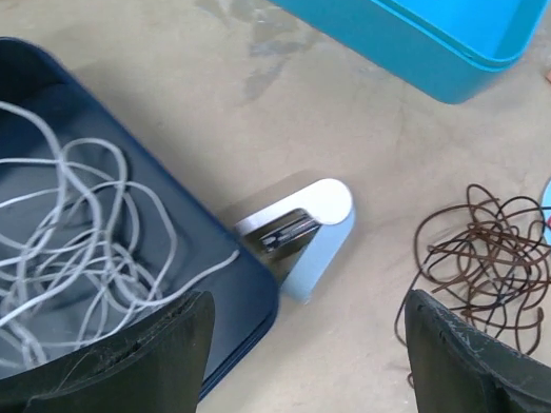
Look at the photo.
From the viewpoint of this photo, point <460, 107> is 11 in away.
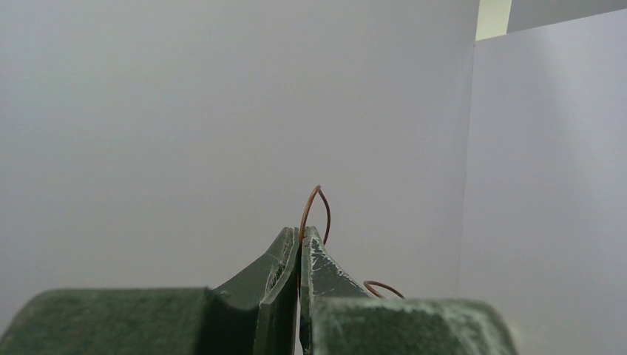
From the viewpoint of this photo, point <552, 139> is 26 in away.
